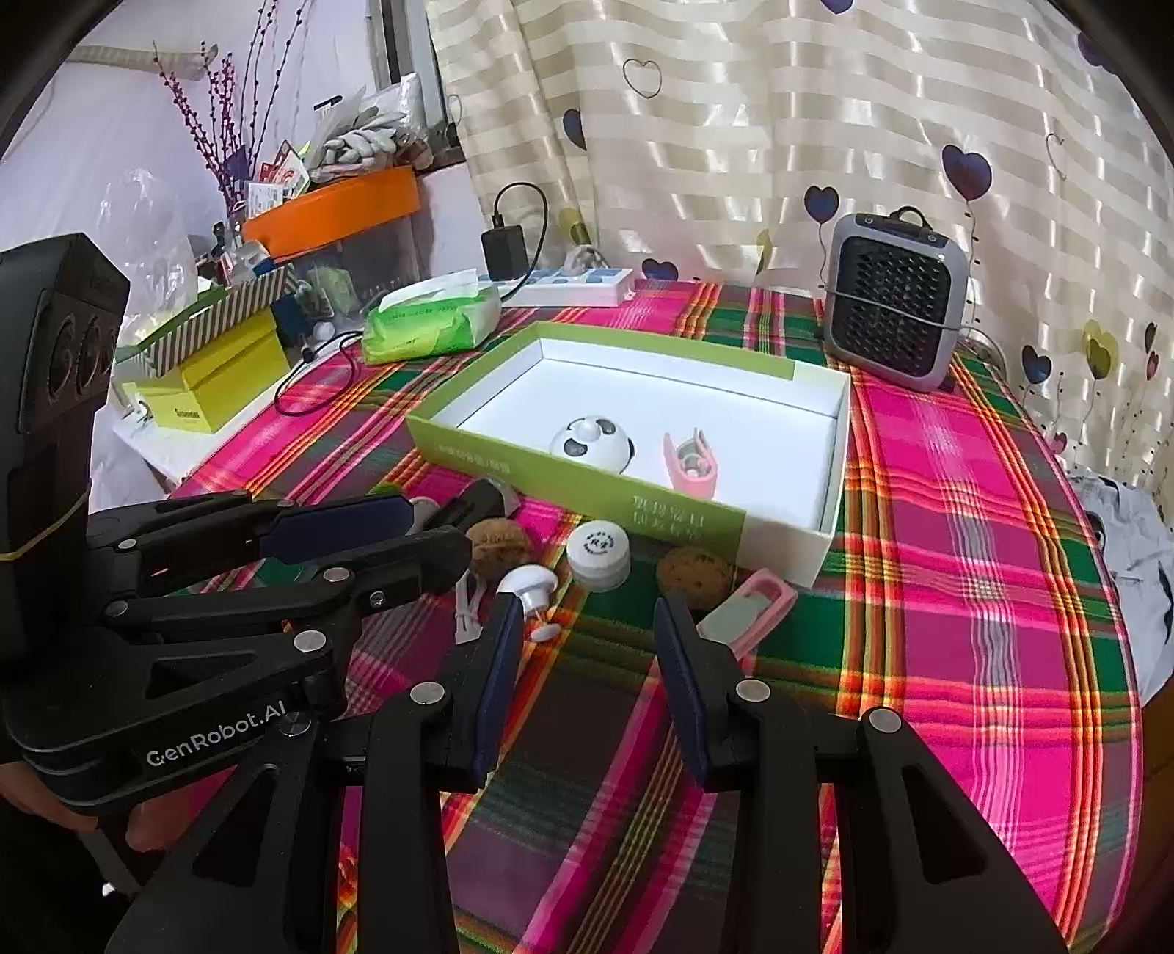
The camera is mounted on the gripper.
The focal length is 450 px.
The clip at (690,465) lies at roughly twenty-four centimetres from the camera.
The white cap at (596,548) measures three centimetres across.
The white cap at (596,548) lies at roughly nineteen centimetres from the camera.
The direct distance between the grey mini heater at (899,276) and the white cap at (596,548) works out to thirty centimetres.
